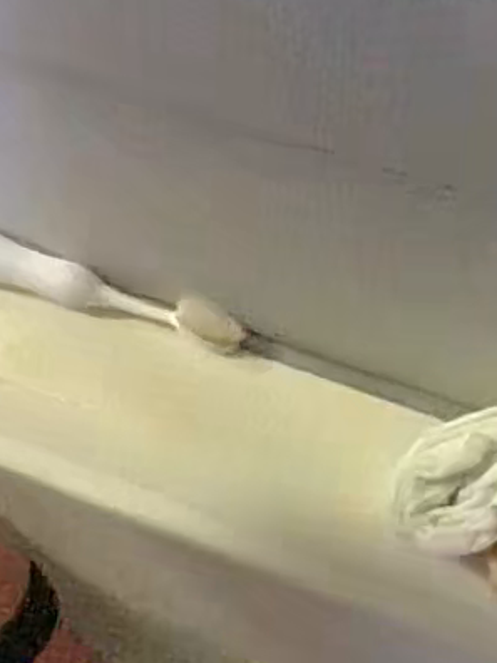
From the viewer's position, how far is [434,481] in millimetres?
423

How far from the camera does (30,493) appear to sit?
47.8 cm

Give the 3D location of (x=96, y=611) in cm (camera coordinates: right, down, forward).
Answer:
(-8.7, 16.0, 52.1)

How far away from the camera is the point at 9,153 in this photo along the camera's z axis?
1.501ft

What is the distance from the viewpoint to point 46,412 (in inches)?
19.01

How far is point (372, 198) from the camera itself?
0.39 metres

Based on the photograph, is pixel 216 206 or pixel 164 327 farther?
pixel 164 327

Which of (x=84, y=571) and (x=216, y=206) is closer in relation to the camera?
(x=216, y=206)

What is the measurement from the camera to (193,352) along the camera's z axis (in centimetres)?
49.4

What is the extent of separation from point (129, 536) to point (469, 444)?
17.9 centimetres

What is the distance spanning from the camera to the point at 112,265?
1.605 ft

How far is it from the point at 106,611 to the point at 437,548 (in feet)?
0.66

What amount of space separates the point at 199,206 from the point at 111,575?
8.61 inches

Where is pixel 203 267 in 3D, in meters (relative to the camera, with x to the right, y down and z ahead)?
(-0.023, -0.030, 0.465)

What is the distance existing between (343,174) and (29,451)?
0.701 ft

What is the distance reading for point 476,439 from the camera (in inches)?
16.43

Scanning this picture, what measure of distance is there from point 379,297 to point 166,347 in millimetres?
116

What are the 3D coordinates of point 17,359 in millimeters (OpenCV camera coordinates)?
(-122, 15, 490)

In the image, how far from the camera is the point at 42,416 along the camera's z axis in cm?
48.2

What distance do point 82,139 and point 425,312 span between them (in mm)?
173
